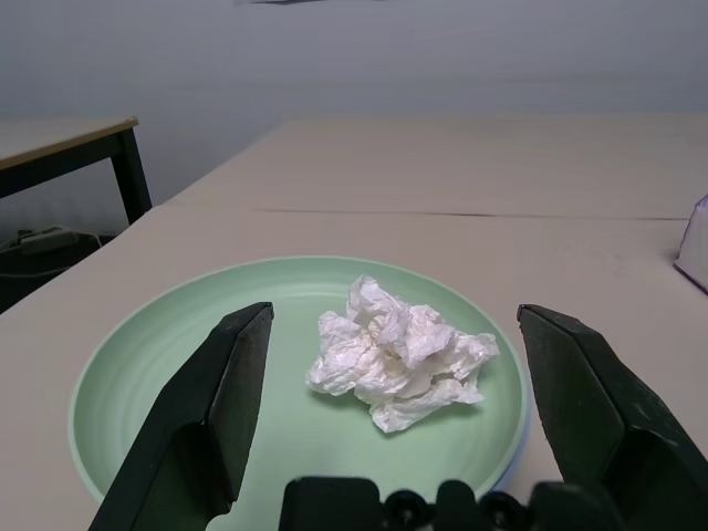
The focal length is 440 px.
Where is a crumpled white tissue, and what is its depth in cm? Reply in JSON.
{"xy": [398, 353], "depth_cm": 18.2}
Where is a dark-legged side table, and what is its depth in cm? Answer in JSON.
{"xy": [66, 144], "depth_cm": 86.3}
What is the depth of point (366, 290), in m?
0.207
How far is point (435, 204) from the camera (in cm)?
45.5
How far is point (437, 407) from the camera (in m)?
0.182
